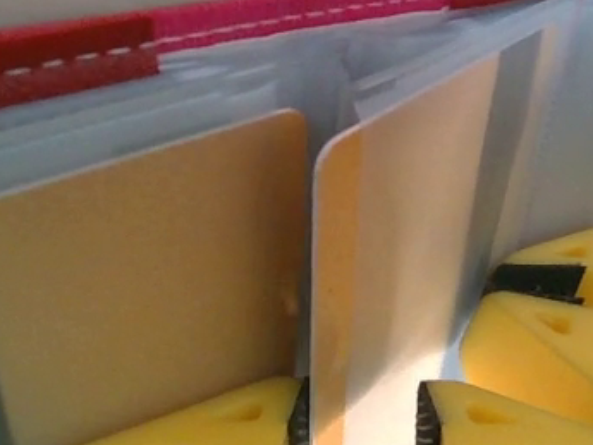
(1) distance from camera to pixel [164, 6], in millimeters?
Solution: Somewhere near 67 mm.
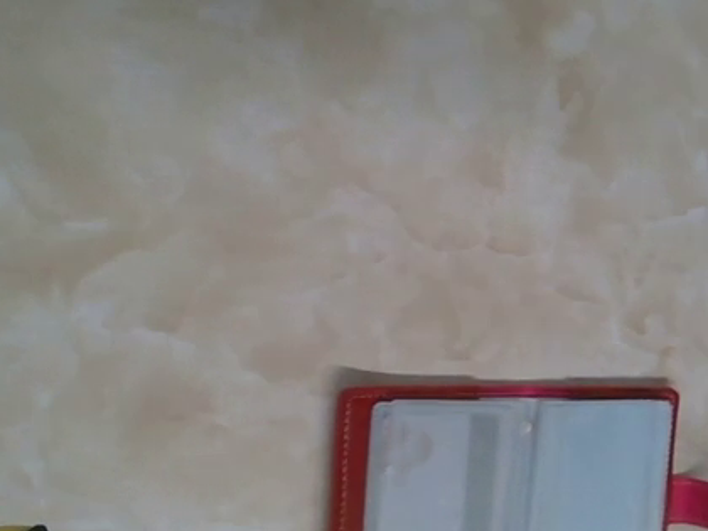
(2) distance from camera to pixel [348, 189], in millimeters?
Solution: Somewhere near 239 mm.
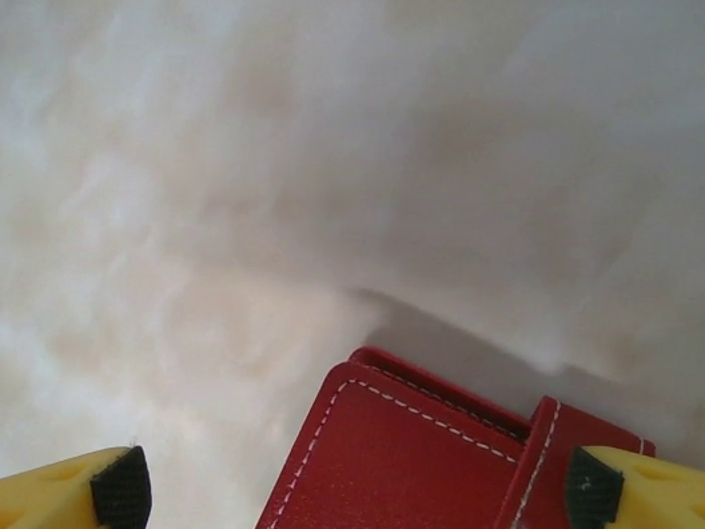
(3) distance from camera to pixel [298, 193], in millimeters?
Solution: Somewhere near 128 mm.
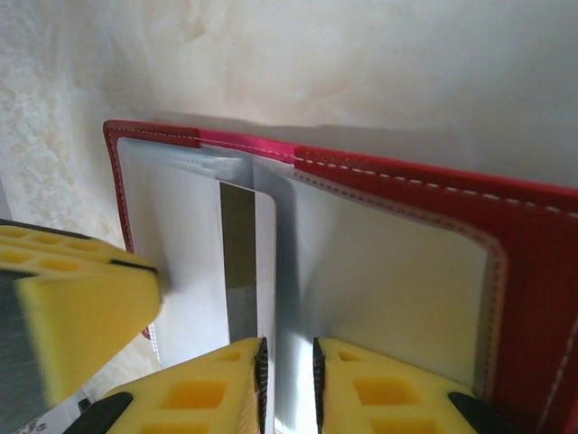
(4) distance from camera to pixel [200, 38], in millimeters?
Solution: Somewhere near 101 mm.
